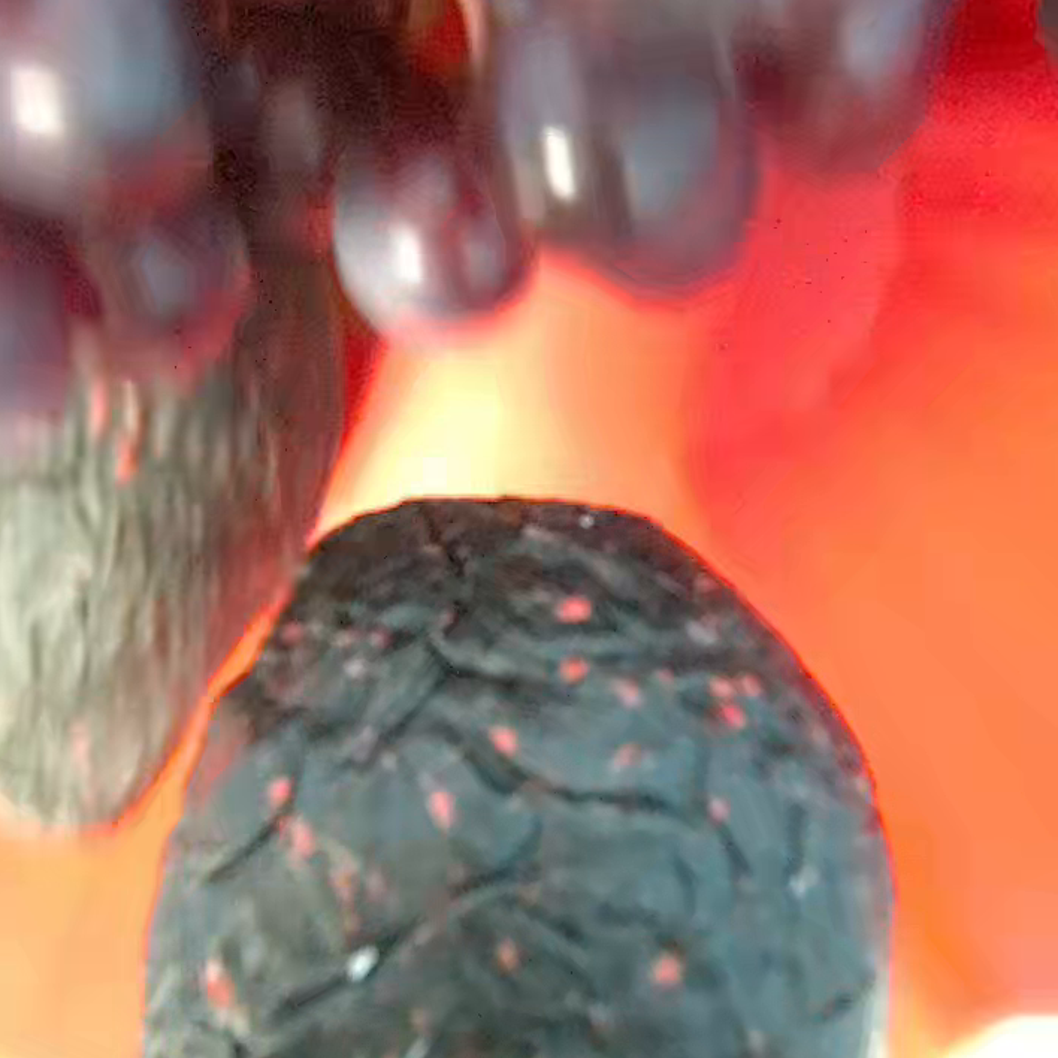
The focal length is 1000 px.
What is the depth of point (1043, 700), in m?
0.11
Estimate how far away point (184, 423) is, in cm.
9.5
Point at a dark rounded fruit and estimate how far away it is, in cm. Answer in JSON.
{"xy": [523, 915], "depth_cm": 6.4}
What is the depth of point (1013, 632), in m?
0.12
